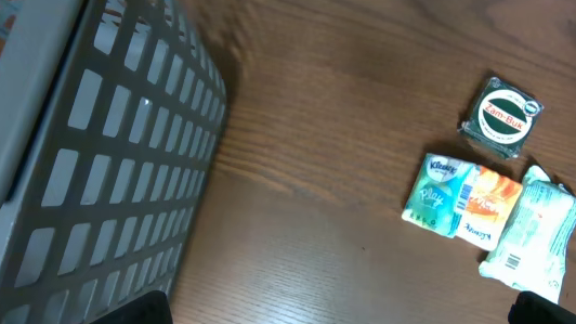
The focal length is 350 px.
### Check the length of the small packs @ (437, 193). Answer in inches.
Roughly 2.9 in.

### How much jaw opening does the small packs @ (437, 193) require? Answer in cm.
I'd say 5.3 cm.

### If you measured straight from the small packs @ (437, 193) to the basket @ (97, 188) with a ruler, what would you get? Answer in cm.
Just about 27.5 cm.

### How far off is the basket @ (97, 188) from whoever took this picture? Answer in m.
0.186 m or so.

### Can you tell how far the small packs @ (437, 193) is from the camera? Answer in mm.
It's 343 mm away.

